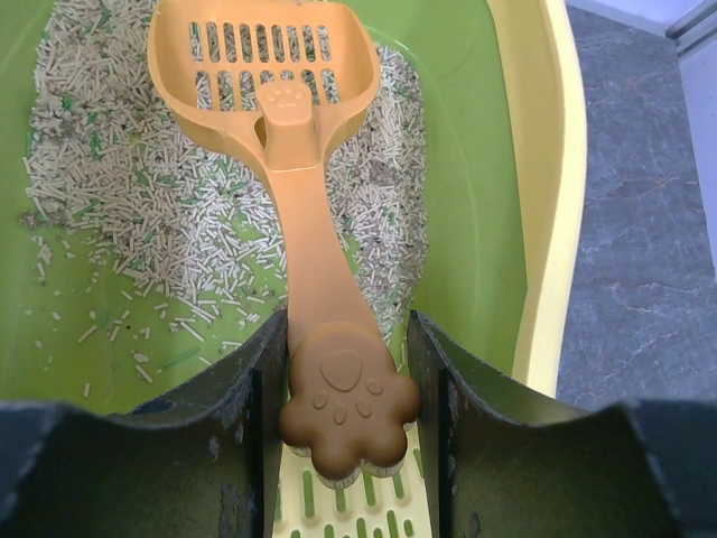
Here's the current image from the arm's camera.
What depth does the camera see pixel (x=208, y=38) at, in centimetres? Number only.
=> 21.4
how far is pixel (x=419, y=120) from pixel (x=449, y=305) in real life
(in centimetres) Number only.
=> 13.5
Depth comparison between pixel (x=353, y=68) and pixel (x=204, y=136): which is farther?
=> pixel (x=353, y=68)
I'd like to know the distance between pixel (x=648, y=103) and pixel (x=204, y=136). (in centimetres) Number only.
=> 43.1
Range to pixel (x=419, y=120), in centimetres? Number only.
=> 31.3
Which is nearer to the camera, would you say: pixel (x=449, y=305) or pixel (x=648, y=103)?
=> pixel (x=449, y=305)
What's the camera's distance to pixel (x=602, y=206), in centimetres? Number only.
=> 36.6
